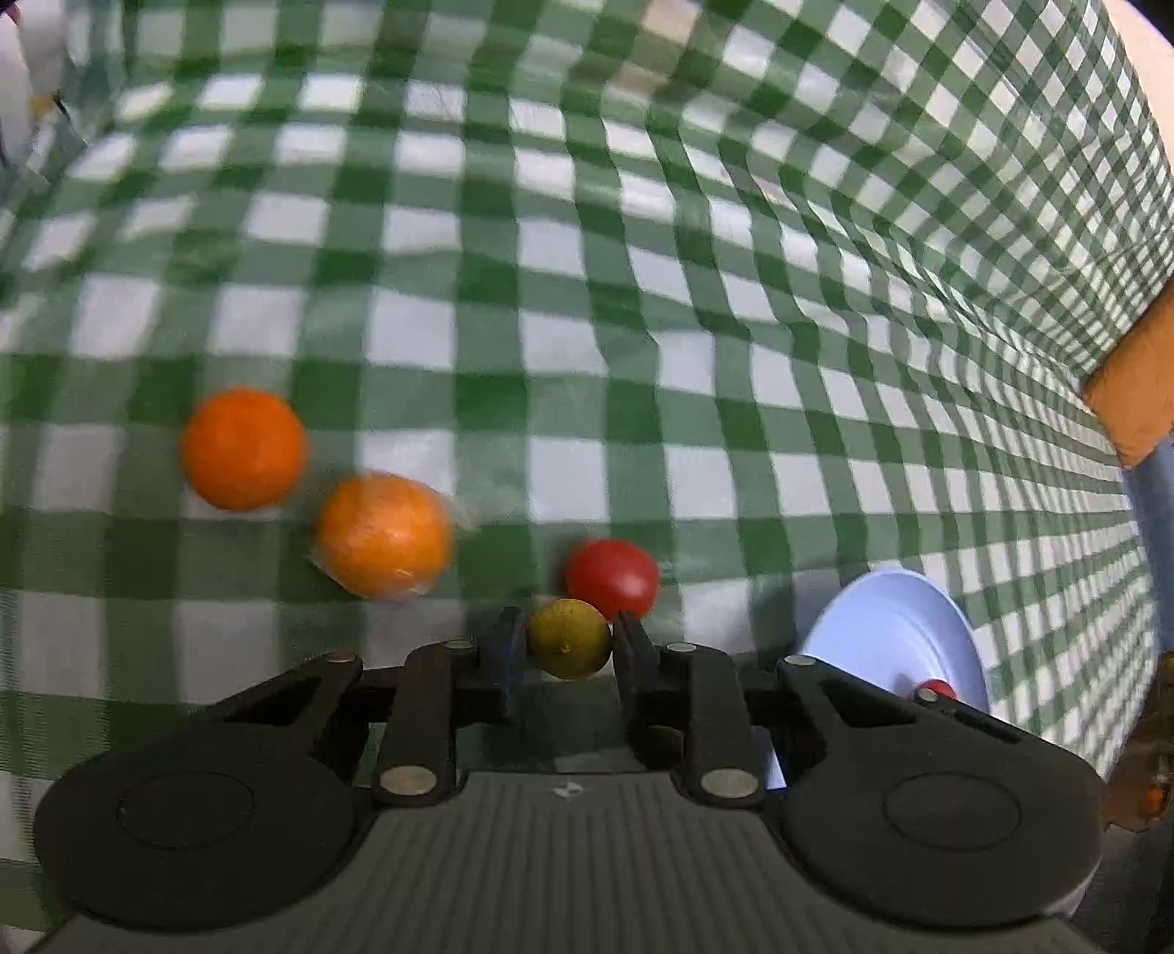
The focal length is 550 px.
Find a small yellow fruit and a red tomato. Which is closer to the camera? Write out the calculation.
Small yellow fruit: pixel (569, 630), depth ≈ 14.3 cm
Red tomato: pixel (609, 574), depth ≈ 18.5 cm
Compare the depths: 14.3 < 18.5
Closer: small yellow fruit
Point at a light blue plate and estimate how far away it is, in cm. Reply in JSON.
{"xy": [890, 630], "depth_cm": 24.2}
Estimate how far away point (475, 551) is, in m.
0.185
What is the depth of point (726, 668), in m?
0.093
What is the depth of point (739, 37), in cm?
25.5
